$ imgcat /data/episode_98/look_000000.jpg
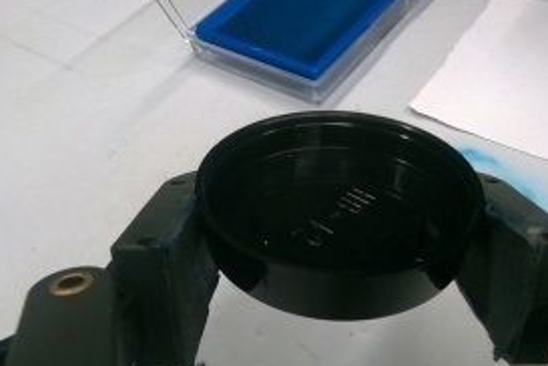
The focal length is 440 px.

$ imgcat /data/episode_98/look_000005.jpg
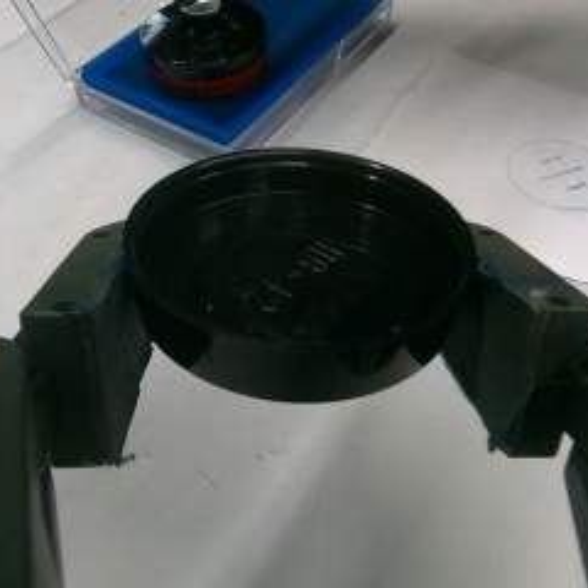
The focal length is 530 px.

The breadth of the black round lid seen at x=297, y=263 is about 58 millimetres.
